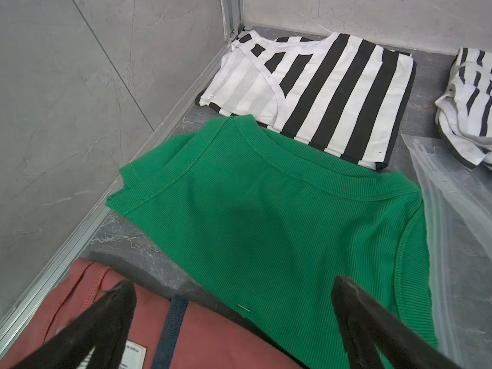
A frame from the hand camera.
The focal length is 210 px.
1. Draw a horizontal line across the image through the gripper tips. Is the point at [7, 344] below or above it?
below
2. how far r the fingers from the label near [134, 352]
137 mm
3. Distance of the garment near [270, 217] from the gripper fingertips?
127 mm
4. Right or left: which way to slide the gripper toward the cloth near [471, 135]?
right
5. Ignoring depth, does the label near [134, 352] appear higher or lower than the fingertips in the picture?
lower
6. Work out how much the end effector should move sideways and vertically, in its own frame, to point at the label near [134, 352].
81 mm to the left; 106 mm down
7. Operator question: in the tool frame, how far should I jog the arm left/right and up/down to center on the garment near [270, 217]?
38 mm to the right; 42 mm down
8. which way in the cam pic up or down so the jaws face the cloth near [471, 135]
up
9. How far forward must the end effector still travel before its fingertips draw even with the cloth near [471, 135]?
161 mm
